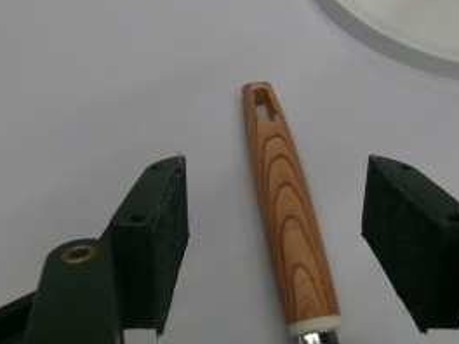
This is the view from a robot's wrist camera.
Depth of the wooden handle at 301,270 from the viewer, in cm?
Roughly 14.2 cm.
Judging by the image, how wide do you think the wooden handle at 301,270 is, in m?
Roughly 0.021 m.
